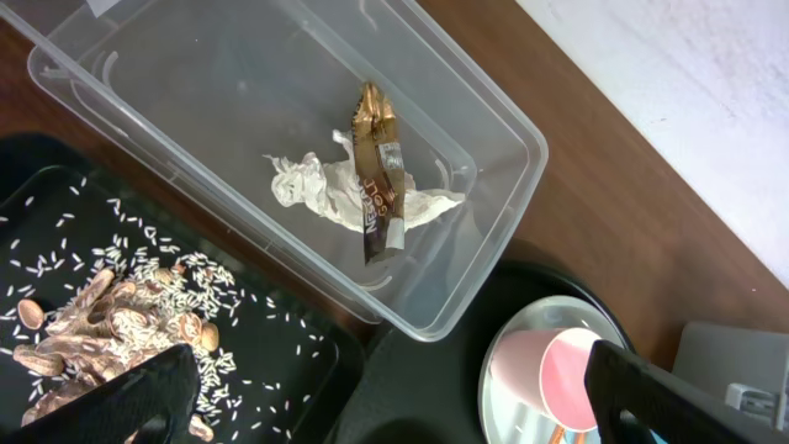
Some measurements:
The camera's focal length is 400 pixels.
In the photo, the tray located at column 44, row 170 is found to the left of the gripper.
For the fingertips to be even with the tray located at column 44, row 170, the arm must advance 18.3 centimeters.
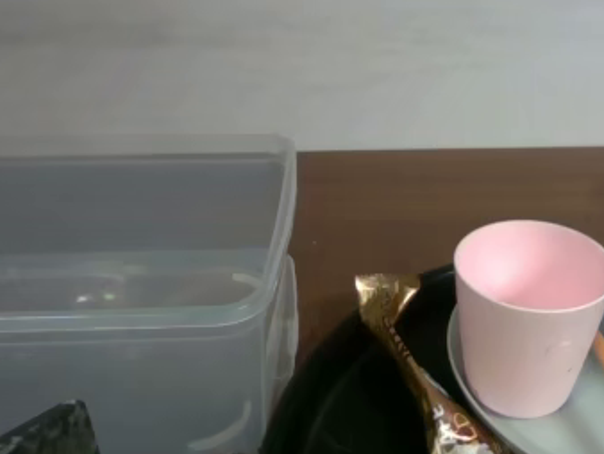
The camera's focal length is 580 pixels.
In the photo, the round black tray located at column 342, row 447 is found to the left of the gripper.
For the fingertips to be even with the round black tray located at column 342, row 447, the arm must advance 14.3 centimeters.
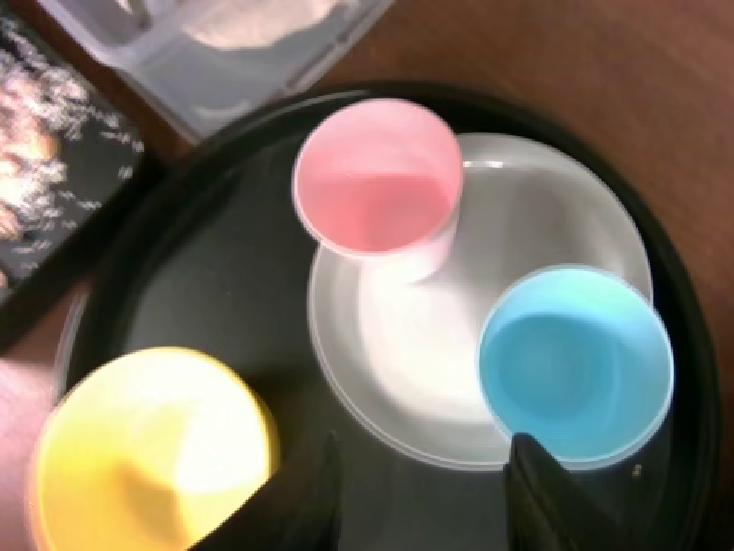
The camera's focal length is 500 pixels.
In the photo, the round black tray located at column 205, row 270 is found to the left of the gripper.
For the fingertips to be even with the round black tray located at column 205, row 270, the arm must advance 21.4 centimeters.
